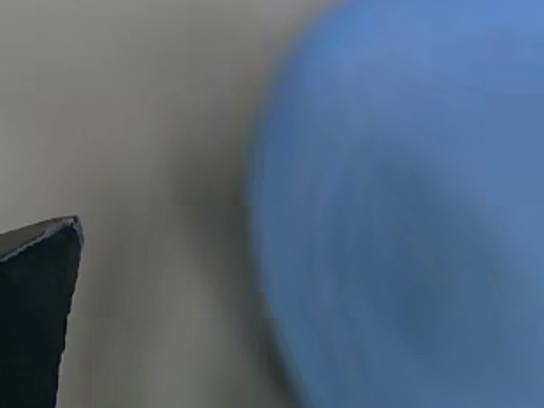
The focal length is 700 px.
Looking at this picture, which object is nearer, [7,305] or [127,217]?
[7,305]

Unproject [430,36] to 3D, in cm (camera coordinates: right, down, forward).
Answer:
(3.9, -4.2, 17.2)

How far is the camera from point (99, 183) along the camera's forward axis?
5.29 inches

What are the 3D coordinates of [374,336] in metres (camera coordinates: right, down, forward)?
(0.019, 0.025, 0.130)

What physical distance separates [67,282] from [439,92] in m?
0.107

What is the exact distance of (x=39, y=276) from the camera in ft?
0.280

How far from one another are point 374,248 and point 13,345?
82mm

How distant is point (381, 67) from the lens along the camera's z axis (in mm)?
163

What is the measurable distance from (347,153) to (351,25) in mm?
34

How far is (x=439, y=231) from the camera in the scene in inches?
5.82

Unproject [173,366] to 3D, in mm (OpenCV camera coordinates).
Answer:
(-17, 28, 119)

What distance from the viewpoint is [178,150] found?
5.67 inches

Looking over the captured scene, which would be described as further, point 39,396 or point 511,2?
point 511,2

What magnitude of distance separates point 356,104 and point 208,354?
6.7cm

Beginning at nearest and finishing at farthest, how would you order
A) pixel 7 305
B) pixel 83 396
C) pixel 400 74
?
1. pixel 7 305
2. pixel 83 396
3. pixel 400 74

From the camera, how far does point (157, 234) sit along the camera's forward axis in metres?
0.132

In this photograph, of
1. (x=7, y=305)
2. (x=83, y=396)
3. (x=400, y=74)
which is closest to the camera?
(x=7, y=305)

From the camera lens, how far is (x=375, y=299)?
13.4 centimetres

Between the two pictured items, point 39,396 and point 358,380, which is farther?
point 358,380

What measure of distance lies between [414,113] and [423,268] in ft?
0.132

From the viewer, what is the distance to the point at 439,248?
14.5 cm

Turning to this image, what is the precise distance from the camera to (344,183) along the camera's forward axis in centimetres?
14.7
